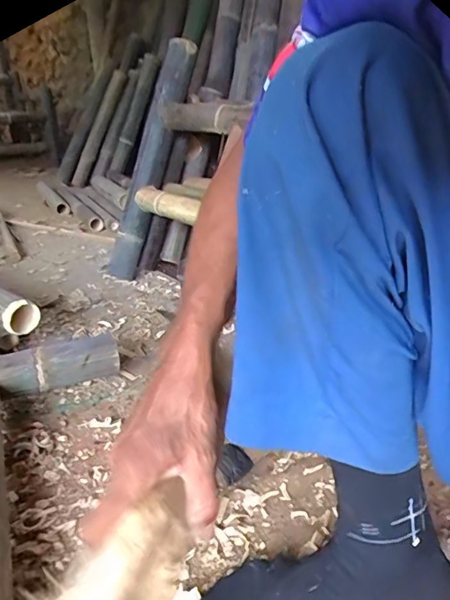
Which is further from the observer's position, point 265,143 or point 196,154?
point 196,154

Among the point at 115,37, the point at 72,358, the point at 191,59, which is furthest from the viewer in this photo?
the point at 115,37

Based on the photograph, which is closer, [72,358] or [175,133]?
[72,358]

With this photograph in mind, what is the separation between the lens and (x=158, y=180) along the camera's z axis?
3.963 ft

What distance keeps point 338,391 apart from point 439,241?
12.0 centimetres

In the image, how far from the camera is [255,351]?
0.324 meters

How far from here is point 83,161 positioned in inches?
94.79

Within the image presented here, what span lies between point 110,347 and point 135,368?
3.54 inches

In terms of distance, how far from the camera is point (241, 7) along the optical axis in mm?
1287

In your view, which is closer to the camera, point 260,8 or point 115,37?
point 260,8

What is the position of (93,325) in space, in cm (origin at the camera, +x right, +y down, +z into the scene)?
(-28.7, 5.5, 100.1)

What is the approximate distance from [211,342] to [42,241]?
136.8 centimetres

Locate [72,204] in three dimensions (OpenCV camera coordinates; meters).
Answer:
(-0.658, -0.412, 1.991)

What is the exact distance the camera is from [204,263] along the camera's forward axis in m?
0.405

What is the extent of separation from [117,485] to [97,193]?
194.7 cm

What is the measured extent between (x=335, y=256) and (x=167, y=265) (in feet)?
3.511

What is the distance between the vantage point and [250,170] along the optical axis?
280 millimetres

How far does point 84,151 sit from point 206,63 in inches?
52.83

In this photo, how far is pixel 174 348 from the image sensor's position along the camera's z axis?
377 millimetres

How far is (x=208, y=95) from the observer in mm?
1246

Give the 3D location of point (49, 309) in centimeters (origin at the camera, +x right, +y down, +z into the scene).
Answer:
(-41.5, 2.4, 109.0)

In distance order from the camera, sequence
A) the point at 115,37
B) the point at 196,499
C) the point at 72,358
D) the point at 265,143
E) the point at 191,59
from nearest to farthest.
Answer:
the point at 265,143
the point at 196,499
the point at 72,358
the point at 191,59
the point at 115,37

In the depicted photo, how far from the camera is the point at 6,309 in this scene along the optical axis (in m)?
0.822
